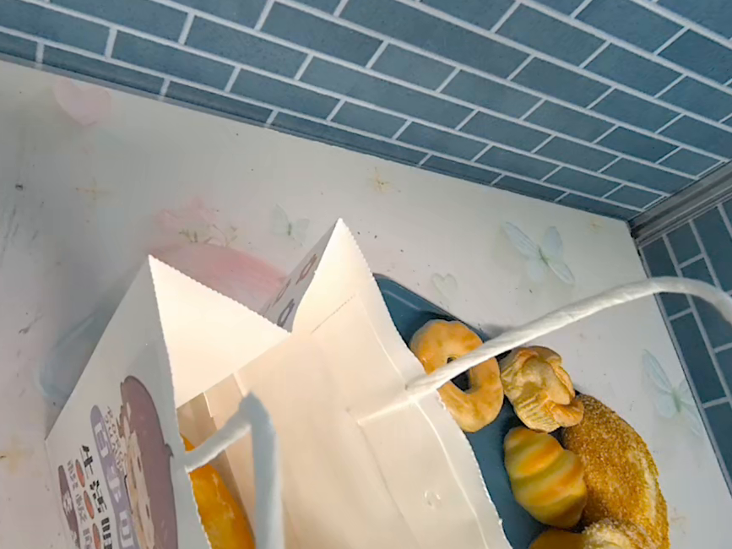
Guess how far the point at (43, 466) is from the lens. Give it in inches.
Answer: 14.0 inches
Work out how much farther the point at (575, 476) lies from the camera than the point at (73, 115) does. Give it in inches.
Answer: 3.6 inches
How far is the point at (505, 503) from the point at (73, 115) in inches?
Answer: 20.7 inches
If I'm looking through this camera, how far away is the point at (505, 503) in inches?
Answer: 22.4 inches
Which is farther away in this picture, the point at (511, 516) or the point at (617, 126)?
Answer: the point at (617, 126)
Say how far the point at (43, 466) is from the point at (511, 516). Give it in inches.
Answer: 16.5 inches
